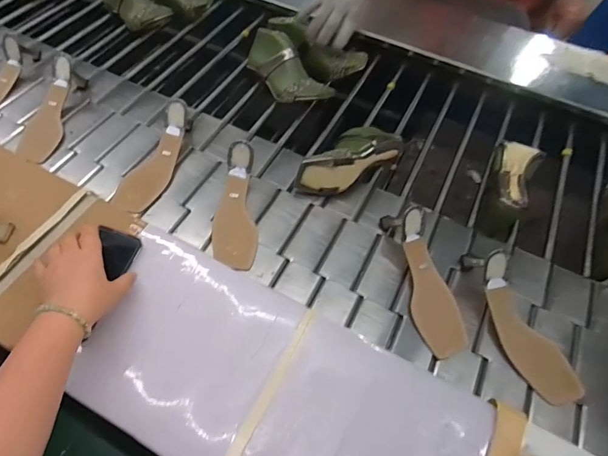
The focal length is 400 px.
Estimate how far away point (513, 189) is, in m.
0.68
